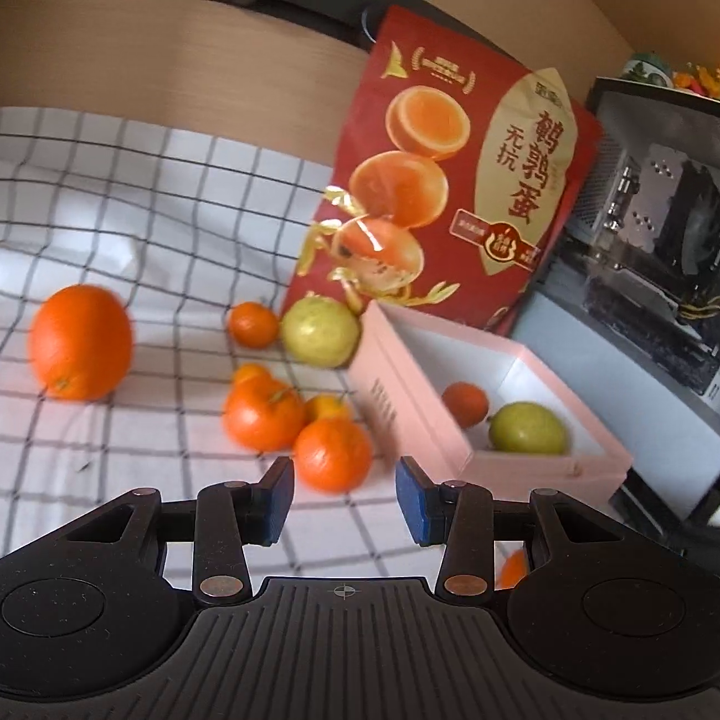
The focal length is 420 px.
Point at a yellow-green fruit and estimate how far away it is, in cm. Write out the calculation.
Location: (318, 331)
Opposite edges: (282, 319), (356, 343)
Span in pixels = √((356 − 282)² + (343 − 319)²) = 78 px
Actual span ≈ 6.7 cm
Distance from the camera = focal length × actual span / span in pixels = 420 × 6.7 / 78 = 36.1 cm
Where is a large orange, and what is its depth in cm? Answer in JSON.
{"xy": [81, 331], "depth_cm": 19.5}
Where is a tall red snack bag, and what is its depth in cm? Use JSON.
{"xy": [466, 153], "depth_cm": 33.8}
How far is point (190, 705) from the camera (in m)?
0.034
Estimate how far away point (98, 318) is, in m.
0.206
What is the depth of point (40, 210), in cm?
27.2
